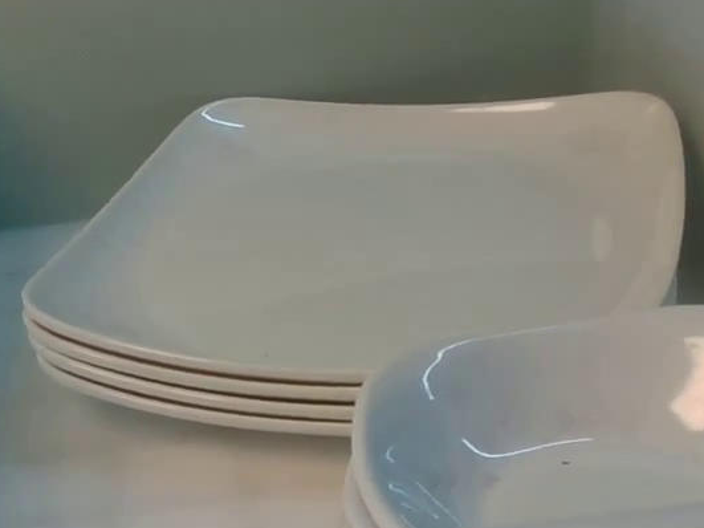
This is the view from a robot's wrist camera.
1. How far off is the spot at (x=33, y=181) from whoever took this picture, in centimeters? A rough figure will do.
about 61 cm
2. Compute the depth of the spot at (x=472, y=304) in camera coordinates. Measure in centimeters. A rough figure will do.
about 44 cm
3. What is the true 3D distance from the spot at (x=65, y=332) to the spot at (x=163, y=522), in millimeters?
about 77 mm
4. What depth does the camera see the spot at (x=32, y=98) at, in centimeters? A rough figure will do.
about 60 cm
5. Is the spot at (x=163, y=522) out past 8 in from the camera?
yes
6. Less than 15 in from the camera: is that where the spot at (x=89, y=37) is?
no
